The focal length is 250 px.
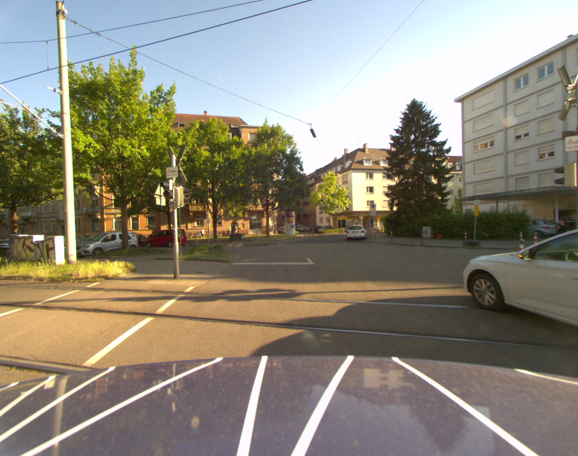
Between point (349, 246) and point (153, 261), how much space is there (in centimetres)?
1390

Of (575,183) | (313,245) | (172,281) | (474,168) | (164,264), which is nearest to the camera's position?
(172,281)

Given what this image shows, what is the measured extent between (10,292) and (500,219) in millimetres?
28792

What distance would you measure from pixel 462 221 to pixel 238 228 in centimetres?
3172

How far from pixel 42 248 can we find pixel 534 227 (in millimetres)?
30656

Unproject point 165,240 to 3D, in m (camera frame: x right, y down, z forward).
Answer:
(-13.47, 1.33, 26.24)

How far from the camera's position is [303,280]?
24.9 feet

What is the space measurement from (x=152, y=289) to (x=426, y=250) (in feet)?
49.2

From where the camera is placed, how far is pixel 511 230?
70.9 feet

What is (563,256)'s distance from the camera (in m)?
3.58

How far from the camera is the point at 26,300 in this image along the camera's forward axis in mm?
5767

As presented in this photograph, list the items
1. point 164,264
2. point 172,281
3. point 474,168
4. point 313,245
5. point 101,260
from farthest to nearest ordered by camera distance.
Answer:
point 474,168, point 313,245, point 101,260, point 164,264, point 172,281

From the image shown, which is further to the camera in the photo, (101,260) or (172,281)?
(101,260)

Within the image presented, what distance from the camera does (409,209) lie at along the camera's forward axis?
27126 millimetres

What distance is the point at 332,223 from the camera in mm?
59444

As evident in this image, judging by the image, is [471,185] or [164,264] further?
[471,185]

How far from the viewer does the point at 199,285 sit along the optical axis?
7427 millimetres

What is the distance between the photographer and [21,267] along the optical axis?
29.0 feet

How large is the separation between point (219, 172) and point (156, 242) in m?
12.7

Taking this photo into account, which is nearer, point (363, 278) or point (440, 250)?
point (363, 278)

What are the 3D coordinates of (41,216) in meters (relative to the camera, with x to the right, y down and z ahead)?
(-44.43, -2.16, 41.16)

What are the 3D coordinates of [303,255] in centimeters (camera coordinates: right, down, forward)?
(72, 153, 1419)

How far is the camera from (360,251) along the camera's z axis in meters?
15.8
